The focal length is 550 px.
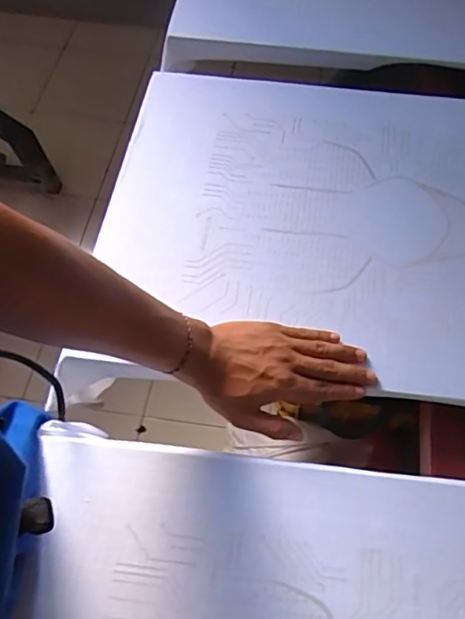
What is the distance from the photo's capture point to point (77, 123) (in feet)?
6.411

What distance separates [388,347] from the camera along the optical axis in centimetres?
55.6

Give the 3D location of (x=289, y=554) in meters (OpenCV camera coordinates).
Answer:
(0.051, 0.206, 0.488)

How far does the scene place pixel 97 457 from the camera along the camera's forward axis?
538 mm

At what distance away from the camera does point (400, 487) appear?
49.8 cm

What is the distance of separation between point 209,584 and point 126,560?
0.073 meters

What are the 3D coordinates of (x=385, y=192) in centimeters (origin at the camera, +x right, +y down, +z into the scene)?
(18.5, -14.2, 64.0)

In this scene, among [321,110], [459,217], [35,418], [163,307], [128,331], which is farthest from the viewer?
[321,110]

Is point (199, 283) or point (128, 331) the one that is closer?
point (128, 331)

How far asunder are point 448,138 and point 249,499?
0.486 metres

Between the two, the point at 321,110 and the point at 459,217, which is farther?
the point at 321,110

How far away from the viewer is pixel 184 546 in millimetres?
502

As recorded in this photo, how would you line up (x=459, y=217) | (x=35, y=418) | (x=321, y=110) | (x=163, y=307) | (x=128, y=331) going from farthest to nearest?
(x=321, y=110)
(x=459, y=217)
(x=35, y=418)
(x=163, y=307)
(x=128, y=331)

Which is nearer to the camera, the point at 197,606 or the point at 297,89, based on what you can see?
the point at 197,606

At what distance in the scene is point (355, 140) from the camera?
2.225ft

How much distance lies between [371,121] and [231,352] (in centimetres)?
37.2

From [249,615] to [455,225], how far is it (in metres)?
0.450

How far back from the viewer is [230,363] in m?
0.522

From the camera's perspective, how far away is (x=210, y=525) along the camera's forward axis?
50.6cm

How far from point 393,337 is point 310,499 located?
7.04 inches

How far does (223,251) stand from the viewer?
618 millimetres

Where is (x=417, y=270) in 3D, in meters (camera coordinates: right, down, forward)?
(0.209, -0.045, 0.603)

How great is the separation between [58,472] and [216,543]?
0.515 feet
